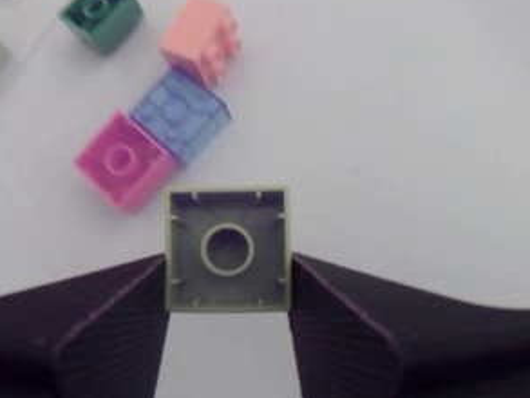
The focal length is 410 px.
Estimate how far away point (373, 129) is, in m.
0.18
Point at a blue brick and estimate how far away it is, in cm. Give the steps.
Pixel: (181, 114)
Endpoints: (152, 87), (211, 140)
Span in the image = sqrt((211 - 152)^2 + (140 - 87)^2) = 79 px
True span ≈ 3.5 cm
Distance from the camera = focal length * true span / span in the image = 410 * 3.5 / 79 = 18.2 cm
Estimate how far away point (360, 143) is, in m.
0.17
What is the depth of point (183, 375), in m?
0.16
